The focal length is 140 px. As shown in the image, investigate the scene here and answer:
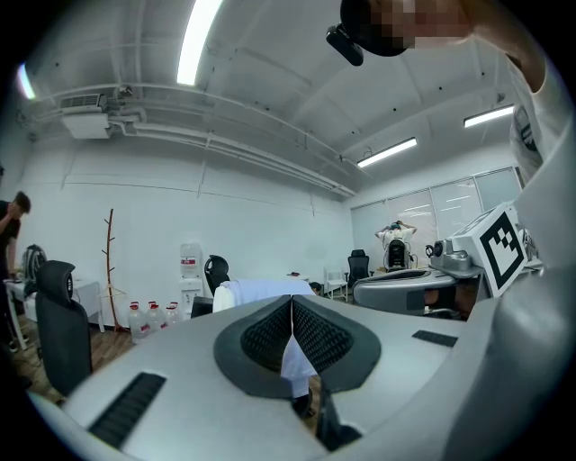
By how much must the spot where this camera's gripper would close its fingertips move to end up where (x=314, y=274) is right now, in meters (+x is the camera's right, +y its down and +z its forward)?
(0.573, 0.944, 2.829)

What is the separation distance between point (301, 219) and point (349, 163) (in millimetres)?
2239

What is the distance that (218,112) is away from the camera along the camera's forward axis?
1637 mm

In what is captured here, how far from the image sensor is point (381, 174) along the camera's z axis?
303.4 centimetres

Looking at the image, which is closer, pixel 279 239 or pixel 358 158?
pixel 279 239

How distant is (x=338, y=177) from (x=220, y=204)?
3203 millimetres

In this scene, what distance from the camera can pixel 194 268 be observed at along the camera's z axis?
5.127ft

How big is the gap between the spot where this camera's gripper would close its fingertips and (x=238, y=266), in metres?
2.163

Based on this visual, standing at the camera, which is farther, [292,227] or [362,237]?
[362,237]

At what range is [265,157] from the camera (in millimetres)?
2062

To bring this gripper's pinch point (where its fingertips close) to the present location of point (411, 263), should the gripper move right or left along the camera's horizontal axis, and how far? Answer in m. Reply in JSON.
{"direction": "right", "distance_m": 1.869}

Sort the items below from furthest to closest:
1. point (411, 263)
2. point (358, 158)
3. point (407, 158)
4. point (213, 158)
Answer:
point (358, 158), point (407, 158), point (213, 158), point (411, 263)

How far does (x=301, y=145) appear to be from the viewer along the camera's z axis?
2.370m

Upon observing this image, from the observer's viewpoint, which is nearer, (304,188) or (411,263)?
(411,263)

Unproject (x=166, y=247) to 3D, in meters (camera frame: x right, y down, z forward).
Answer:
(-1.655, 0.236, 1.477)

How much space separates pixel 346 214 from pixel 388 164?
1845 mm

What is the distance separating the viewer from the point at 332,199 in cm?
378.0

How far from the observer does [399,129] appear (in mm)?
2055

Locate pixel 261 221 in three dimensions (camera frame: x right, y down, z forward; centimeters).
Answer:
(-48.8, -14.3, 240.3)

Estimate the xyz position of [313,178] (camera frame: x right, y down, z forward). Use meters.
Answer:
(0.535, -1.099, 2.783)

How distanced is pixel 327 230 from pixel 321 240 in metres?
0.348

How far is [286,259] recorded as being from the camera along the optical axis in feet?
8.449

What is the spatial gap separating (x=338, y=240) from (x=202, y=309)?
147.66 inches

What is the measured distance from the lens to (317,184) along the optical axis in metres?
2.960

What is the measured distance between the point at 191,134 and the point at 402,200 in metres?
4.212

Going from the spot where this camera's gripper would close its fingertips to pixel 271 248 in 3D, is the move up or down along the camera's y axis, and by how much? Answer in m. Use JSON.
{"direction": "down", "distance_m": 0.293}

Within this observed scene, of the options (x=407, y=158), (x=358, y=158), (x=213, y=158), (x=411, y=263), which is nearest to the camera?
(x=411, y=263)
